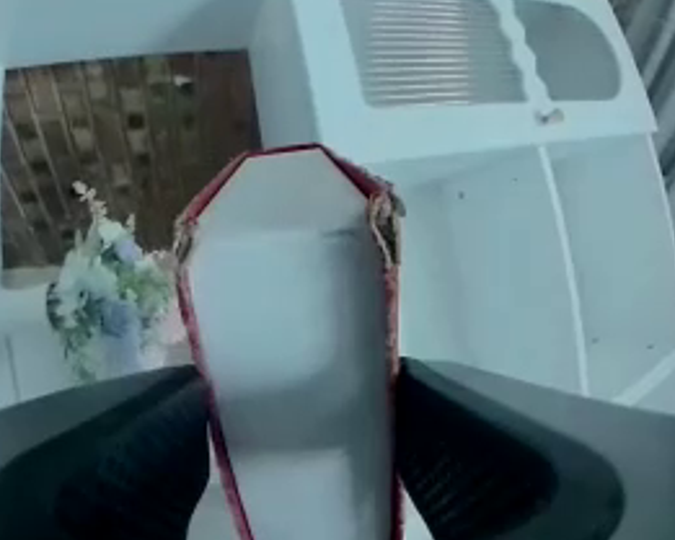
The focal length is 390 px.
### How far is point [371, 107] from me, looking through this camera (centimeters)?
Around 39.9 centimeters.

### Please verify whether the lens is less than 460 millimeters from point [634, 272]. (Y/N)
N.

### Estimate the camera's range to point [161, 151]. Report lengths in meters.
Around 0.844 meters.

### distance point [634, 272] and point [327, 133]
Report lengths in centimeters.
Around 70.4 centimeters.

